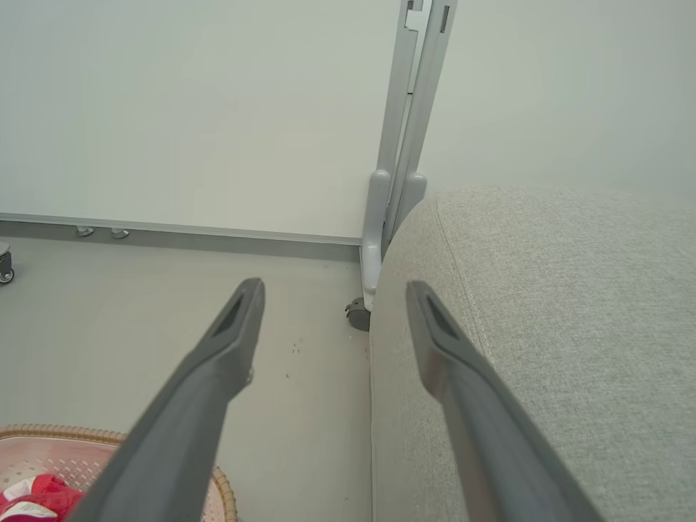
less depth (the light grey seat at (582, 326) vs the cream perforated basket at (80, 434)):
The light grey seat
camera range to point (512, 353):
23.2 centimeters
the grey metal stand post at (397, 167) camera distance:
67.5 centimeters
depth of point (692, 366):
20.7 centimeters
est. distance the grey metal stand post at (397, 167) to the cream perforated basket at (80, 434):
60.6 centimeters
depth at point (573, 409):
19.6 centimeters
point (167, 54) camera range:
54.5 centimeters
